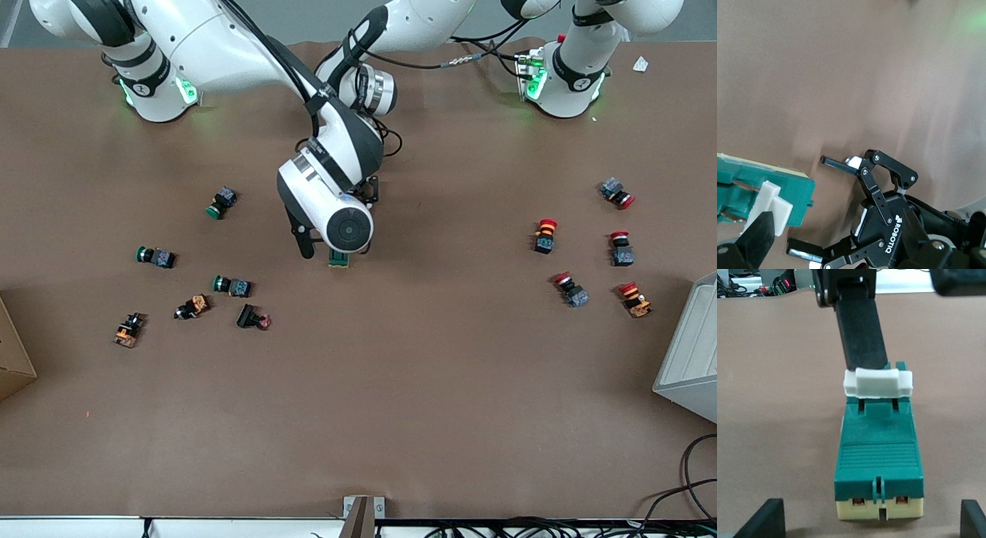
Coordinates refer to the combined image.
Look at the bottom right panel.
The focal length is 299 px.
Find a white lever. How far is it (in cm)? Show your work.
Location: (877, 381)
Endpoints: (843, 383), (912, 383)
Span in the image = 912 - 843 = 69 px
True span ≈ 4.4 cm
Depth = focal length · true span / span in the image = 299 · 4.4 / 69 = 19.1 cm
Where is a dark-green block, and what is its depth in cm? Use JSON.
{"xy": [877, 454], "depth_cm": 15.6}
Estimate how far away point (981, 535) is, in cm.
11.7
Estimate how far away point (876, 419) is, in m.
0.181
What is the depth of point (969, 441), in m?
0.212
